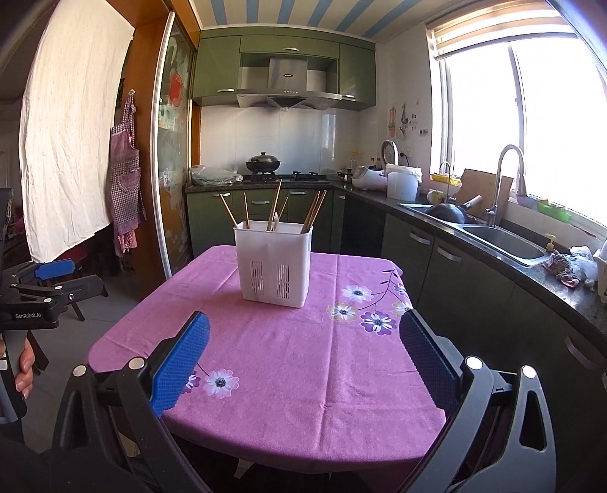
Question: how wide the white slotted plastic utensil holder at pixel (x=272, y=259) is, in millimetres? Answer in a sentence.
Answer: The white slotted plastic utensil holder at pixel (x=272, y=259) has a width of 139 millimetres.

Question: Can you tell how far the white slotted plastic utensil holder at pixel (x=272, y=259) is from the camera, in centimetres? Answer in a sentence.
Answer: The camera sees the white slotted plastic utensil holder at pixel (x=272, y=259) at a depth of 42.6 centimetres.

